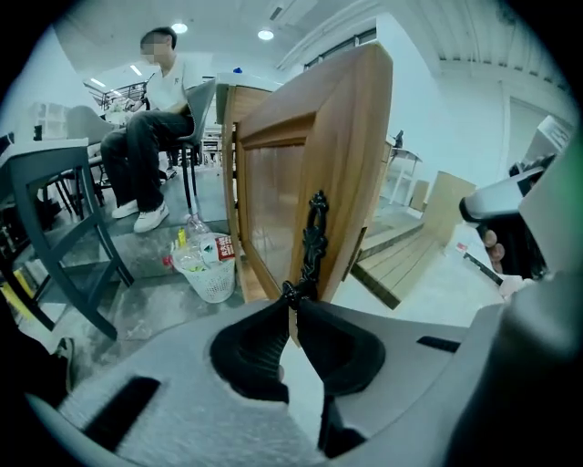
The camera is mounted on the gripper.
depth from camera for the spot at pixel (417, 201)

1775 millimeters

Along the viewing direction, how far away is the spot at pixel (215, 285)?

504 millimeters

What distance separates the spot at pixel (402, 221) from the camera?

1380 millimeters

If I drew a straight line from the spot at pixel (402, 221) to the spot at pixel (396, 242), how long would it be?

527 millimeters

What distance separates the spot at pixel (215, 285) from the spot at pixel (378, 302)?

869 millimeters

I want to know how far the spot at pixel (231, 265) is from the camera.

500 millimeters

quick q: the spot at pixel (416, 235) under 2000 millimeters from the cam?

yes

